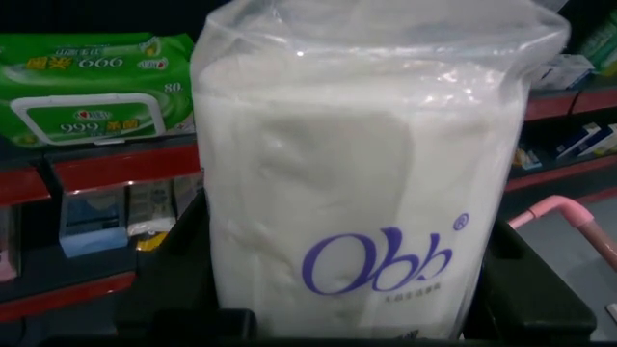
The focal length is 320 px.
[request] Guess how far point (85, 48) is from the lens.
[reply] ~29.7 cm.
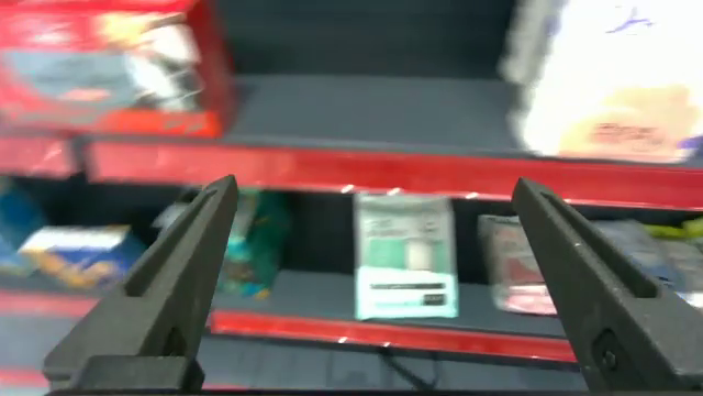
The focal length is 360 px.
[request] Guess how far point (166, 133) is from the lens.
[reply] ~35.4 cm.
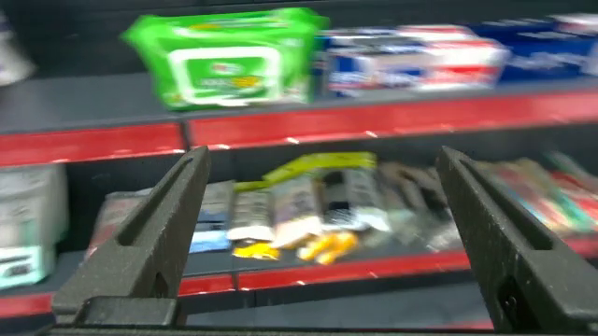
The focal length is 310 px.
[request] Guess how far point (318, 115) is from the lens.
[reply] ~39.9 cm.
